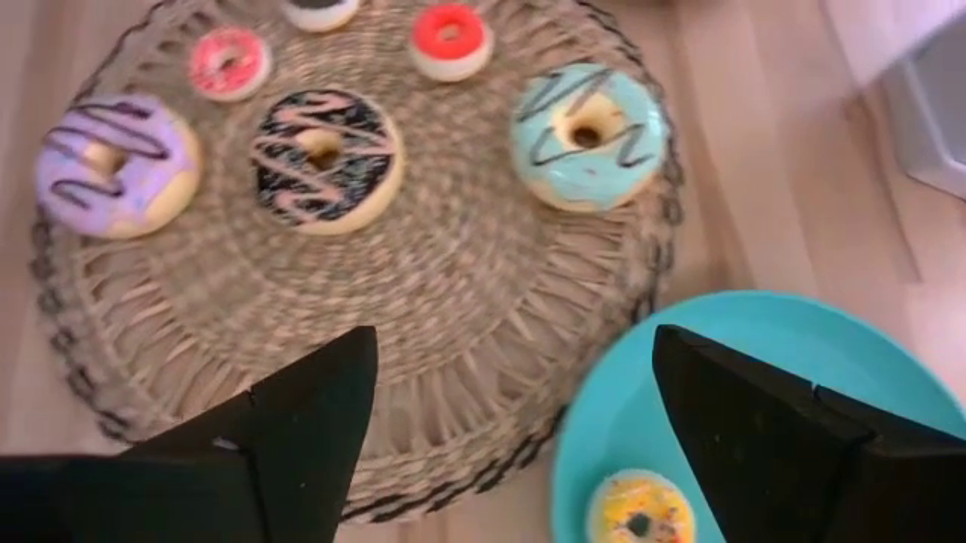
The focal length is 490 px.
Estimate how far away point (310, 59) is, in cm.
30.6
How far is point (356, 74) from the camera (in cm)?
30.2
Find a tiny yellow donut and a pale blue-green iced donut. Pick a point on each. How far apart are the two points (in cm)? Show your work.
Tiny yellow donut: at (639, 513), depth ~ 22.0 cm
Pale blue-green iced donut: at (589, 134), depth ~ 27.5 cm
Gap in the image plane ~ 18.6 cm
Depth gap = 27.5 - 22.0 = 5.5 cm
Straight-line distance = sqrt(gap in the image plane**2 + depth gap**2) = sqrt(18.6**2 + 5.5**2) = 19.4 cm
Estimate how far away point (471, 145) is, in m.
0.288
